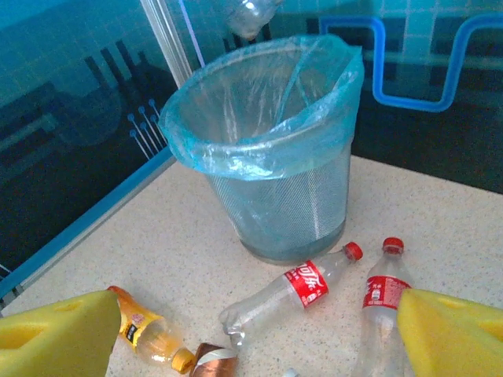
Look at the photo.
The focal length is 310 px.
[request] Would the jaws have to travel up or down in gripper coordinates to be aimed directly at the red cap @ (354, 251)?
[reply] Go down.
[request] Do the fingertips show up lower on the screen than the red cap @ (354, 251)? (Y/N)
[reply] Y.
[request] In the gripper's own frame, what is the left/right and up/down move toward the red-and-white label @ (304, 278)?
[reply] You'd move 7.3cm to the right and 24.1cm down.
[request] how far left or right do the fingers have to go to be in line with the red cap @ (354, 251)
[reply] About 15.7cm to the right.
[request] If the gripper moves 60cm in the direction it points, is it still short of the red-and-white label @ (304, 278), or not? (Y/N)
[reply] N
